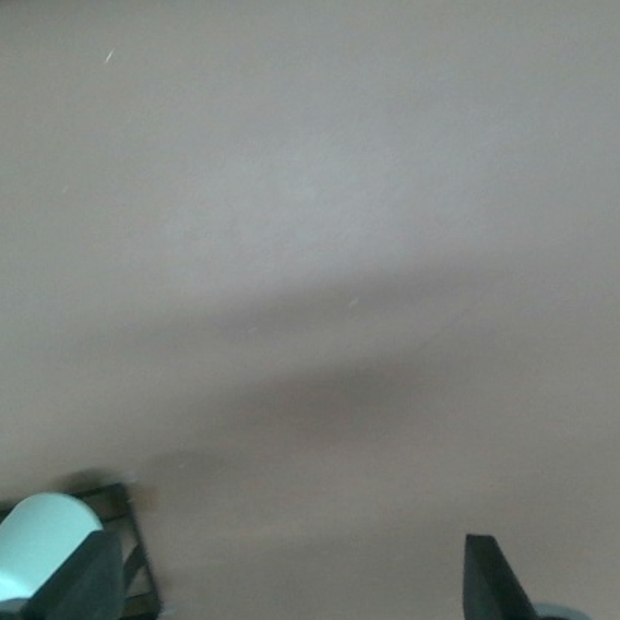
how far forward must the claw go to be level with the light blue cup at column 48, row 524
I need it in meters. about 0.244 m
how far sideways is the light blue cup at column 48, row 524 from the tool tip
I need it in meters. left: 0.195 m
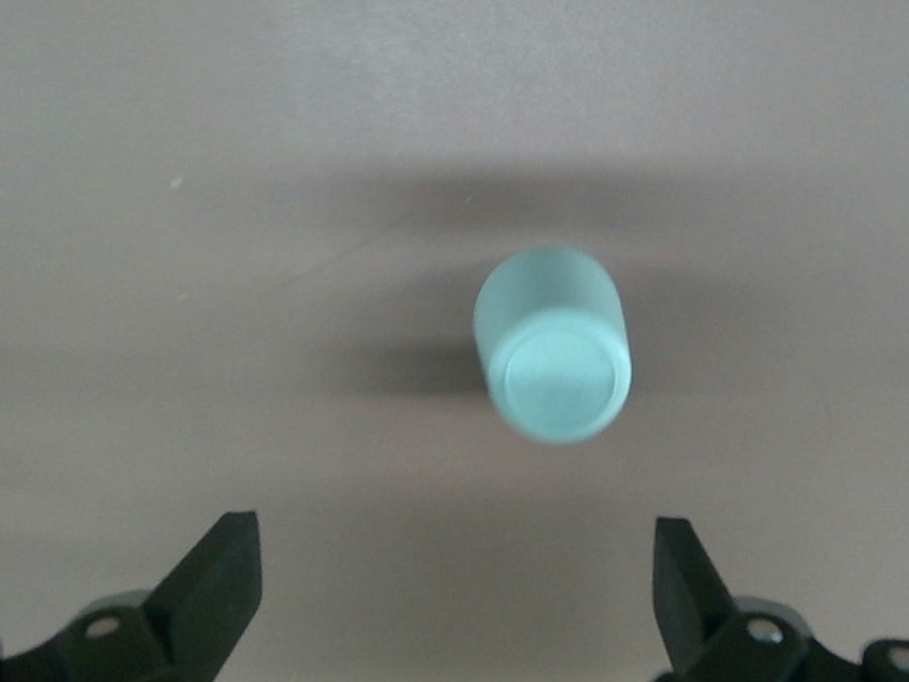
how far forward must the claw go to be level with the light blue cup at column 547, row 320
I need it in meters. about 0.097 m
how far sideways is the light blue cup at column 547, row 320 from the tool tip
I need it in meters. right: 0.027 m
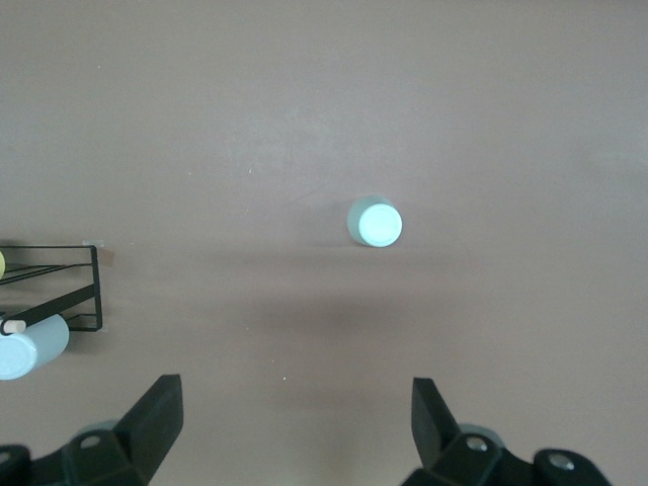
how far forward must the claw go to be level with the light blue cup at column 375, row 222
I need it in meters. about 0.342 m
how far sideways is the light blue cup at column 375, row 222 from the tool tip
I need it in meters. right: 0.076 m
